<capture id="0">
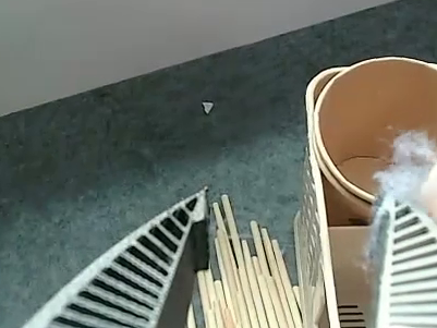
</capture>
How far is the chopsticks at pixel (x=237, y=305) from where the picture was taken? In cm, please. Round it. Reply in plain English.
The chopsticks at pixel (x=237, y=305) sit about 34cm away.
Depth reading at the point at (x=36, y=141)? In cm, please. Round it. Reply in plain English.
I'd estimate 44cm.
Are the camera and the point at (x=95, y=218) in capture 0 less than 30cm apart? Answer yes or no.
No.
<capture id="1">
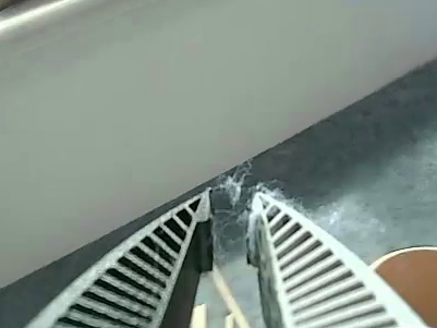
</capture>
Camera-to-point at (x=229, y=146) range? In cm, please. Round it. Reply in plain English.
About 56cm.
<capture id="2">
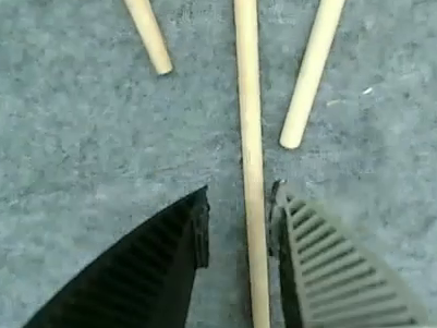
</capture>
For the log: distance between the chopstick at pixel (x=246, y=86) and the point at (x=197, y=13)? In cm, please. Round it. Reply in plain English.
Around 2cm.
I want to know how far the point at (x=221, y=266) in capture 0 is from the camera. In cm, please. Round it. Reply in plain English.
I'd say 36cm.
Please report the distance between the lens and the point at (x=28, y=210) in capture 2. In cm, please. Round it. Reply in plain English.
Its depth is about 15cm.
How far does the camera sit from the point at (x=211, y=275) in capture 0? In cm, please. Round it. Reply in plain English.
The point at (x=211, y=275) in capture 0 sits about 36cm away.
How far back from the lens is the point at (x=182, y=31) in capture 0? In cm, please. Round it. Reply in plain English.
42cm, roughly.
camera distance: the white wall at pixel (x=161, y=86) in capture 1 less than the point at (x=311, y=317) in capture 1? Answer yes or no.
No.
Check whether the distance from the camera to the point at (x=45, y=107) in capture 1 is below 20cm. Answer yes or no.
No.
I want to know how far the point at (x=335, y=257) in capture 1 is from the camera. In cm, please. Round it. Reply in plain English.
It's roughly 10cm from the lens.
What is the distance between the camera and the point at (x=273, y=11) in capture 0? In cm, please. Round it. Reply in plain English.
The depth is 43cm.
